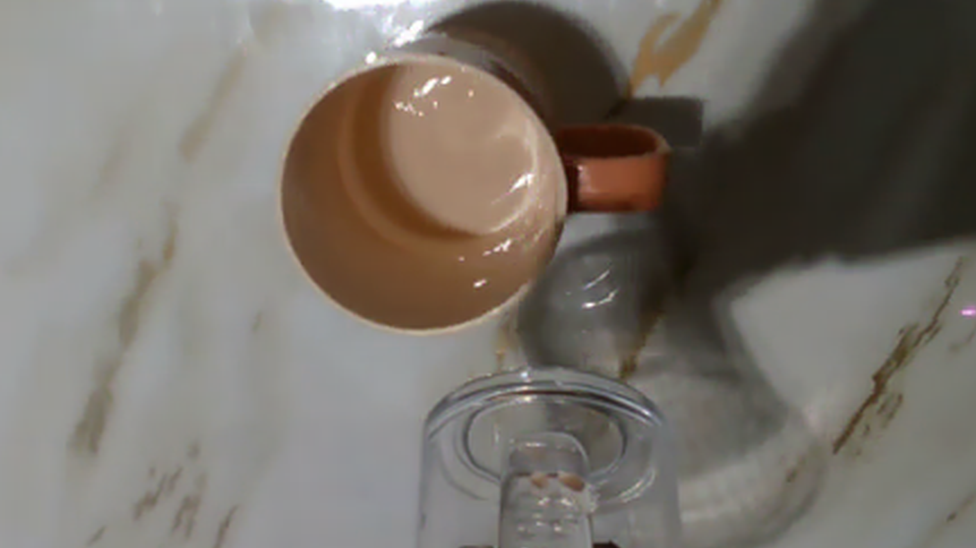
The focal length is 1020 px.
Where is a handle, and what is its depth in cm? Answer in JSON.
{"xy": [614, 155], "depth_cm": 29.9}
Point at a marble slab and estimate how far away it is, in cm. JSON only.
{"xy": [55, 75], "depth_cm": 40.6}
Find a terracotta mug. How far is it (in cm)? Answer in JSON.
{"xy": [433, 182], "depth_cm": 38.2}
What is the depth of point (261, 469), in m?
0.455
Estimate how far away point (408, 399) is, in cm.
42.8
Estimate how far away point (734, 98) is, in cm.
36.2
